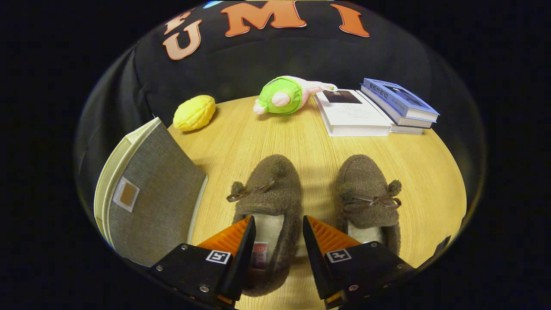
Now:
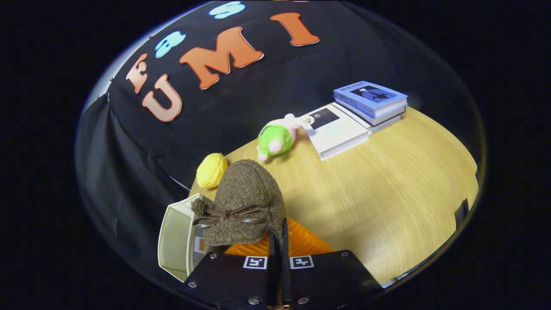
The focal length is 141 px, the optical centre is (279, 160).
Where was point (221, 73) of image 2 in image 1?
[253, 27]
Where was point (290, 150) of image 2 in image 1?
[294, 113]
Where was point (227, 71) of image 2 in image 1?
[260, 27]
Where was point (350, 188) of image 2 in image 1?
hidden
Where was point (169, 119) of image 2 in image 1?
[179, 57]
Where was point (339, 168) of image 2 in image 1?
[348, 151]
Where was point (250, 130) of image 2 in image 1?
[254, 87]
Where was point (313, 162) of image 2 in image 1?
[318, 134]
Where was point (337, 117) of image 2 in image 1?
[359, 102]
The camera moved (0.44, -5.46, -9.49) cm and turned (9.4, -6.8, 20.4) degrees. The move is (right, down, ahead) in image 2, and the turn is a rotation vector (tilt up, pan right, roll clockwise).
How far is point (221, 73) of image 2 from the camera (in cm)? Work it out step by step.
Same point in image 1: (253, 27)
Lens distortion: too large to triangulate
Depth ≈ 51.5 cm
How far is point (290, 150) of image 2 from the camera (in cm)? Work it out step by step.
Same point in image 1: (294, 113)
Lens distortion: too large to triangulate
Depth ≈ 48.1 cm
